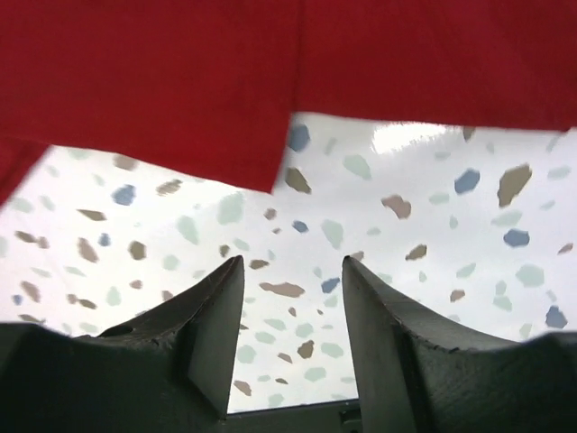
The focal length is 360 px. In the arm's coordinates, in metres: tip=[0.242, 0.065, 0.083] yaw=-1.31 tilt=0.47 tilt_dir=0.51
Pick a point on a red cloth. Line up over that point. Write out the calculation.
Red cloth: pixel (189, 86)
Spot straight below the gripper: (308, 200)
Error right in the picture ~ -0.064 m
Error up in the picture ~ 0.067 m
Picture right, in the arm's axes = (cos(yaw), sin(yaw)) = (cos(-1.31), sin(-1.31)) = (0.258, -0.966)
Picture up, in the arm's axes = (-sin(yaw), cos(yaw)) = (0.966, 0.258)
Move = error right * picture right + error up * picture up = -0.064 * (0.258, -0.966) + 0.067 * (0.966, 0.258) = (0.048, 0.079) m
New position = tip + move = (0.242, 0.065) + (0.048, 0.079) = (0.290, 0.144) m
Distance to move = sqrt(0.048**2 + 0.079**2) = 0.092 m
Lined up before the move (within 0.02 m)? 0.092 >= 0.02, so no
